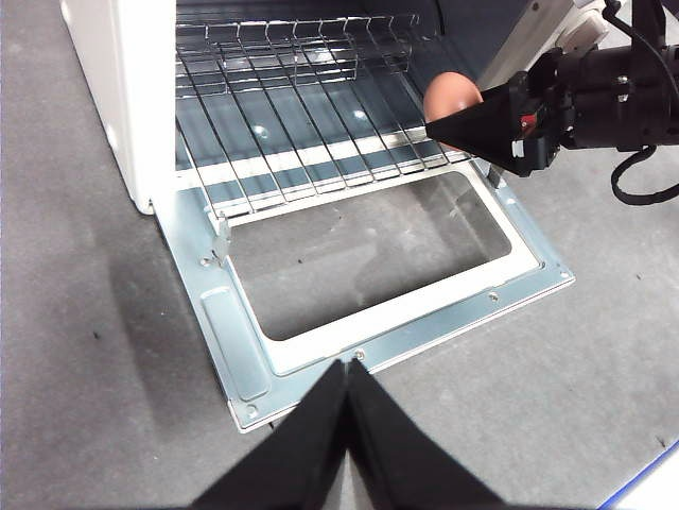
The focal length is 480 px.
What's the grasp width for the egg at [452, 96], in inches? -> 1.6 in.
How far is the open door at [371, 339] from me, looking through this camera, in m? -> 0.346 m.
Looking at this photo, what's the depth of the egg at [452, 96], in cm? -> 37.3 cm.
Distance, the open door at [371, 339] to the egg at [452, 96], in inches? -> 7.7 in.
